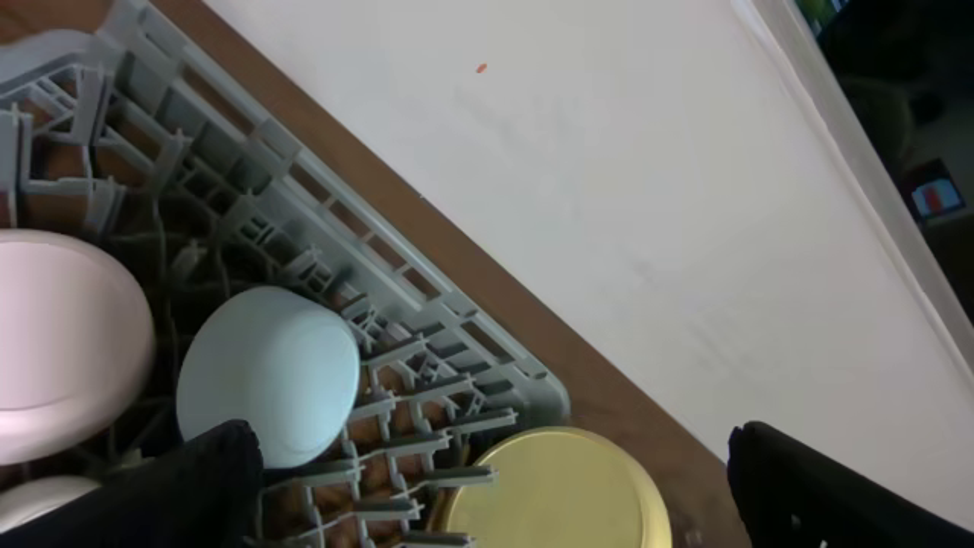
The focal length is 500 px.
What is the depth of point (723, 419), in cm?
75.5
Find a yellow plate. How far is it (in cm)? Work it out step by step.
Pixel: (572, 497)
Edge pixels: (469, 487), (655, 487)
Size in the image = 655 - 469 = 186 px
Physical size: about 15.0 cm
Depth = focal length * physical size / size in the image = 500 * 15.0 / 186 = 40.3 cm
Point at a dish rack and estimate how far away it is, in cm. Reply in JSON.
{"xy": [154, 166], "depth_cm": 35.5}
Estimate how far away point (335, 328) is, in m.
0.327
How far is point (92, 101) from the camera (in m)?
0.313
